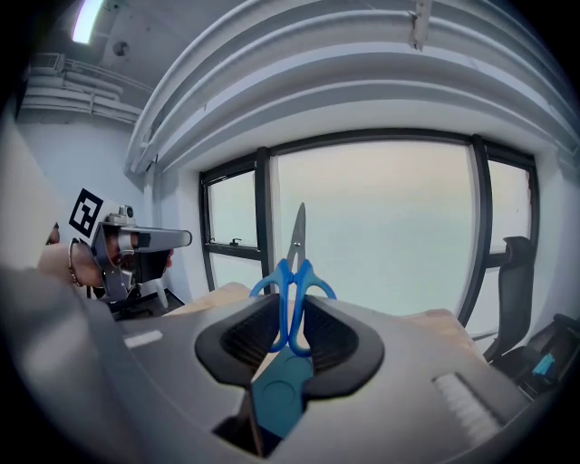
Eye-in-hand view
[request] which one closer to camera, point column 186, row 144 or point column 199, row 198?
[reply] point column 186, row 144
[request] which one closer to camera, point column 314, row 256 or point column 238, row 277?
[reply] point column 314, row 256
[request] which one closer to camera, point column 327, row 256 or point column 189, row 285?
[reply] point column 327, row 256
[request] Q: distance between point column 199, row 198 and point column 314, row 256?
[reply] about 144.2 cm
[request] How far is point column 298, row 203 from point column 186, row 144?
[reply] about 133.8 cm
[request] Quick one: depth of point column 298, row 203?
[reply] about 105.5 cm
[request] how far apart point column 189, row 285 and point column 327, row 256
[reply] about 154.3 cm
